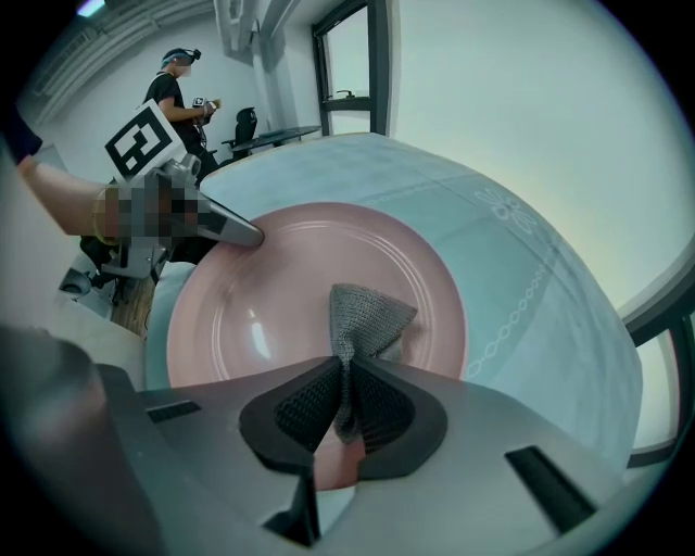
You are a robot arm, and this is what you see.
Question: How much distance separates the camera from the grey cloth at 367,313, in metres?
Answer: Approx. 0.115 metres

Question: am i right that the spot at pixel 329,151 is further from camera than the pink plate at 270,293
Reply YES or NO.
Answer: YES

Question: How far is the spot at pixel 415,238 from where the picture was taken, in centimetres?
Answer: Approx. 16.0 centimetres

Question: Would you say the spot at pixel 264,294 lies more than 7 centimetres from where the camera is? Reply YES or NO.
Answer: YES

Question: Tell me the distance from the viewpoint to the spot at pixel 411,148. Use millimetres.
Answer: Approx. 459 millimetres

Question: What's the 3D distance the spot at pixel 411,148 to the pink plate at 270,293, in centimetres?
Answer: Approx. 62.1 centimetres

